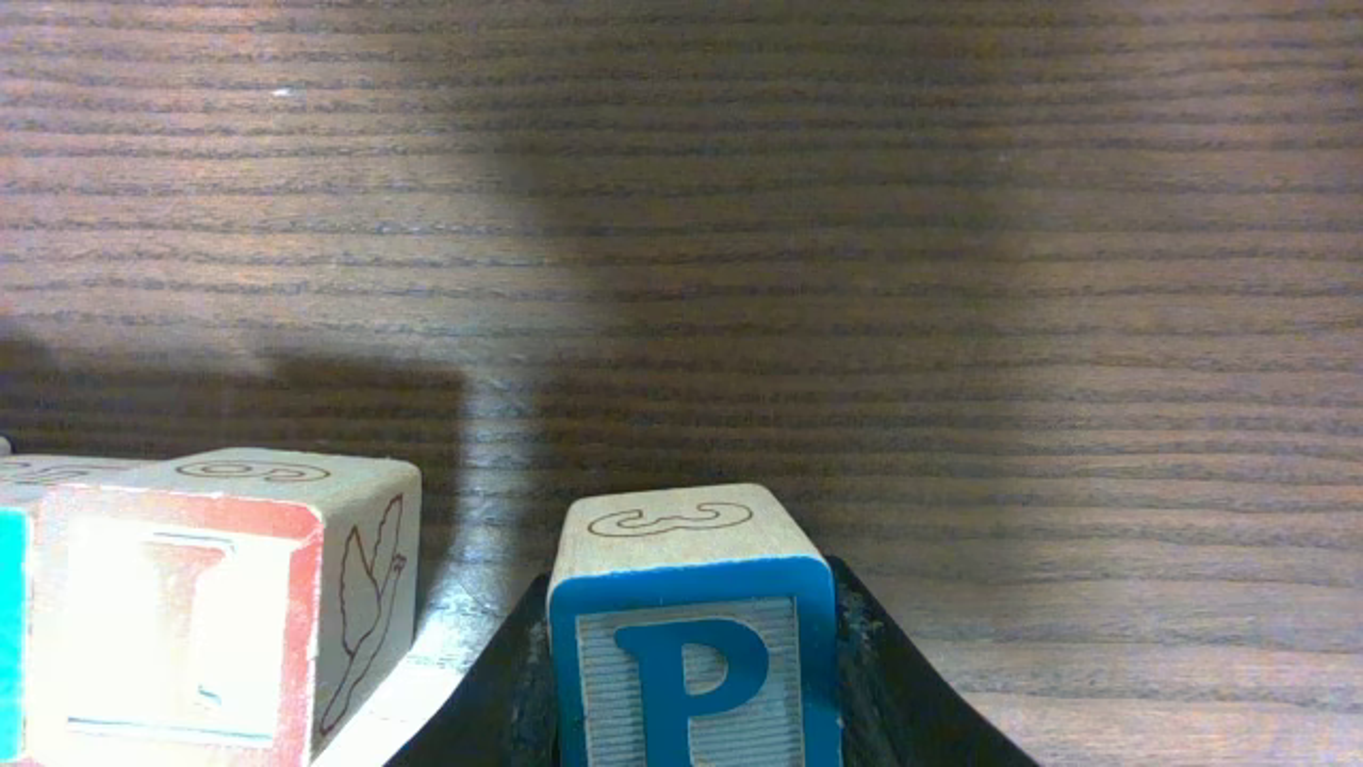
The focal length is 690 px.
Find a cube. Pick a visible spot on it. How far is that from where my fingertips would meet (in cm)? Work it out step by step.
Where the fingertips would meet: at (673, 634), depth ≈ 9.5 cm
Cube: at (693, 618), depth ≈ 7.1 cm
Forward = object depth - fingertip depth = 7.1 - 9.5 = -2.4 cm
Right of the fingertips ≈ 0.2 cm
Down from the fingertips ≈ -1.0 cm
Total distance = √(forward² + right² + down²) = √((-2.4)² + 0.2² + (-1.0)²) = 2.6 cm
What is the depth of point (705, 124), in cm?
10.1
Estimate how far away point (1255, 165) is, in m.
0.102
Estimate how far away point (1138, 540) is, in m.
0.103
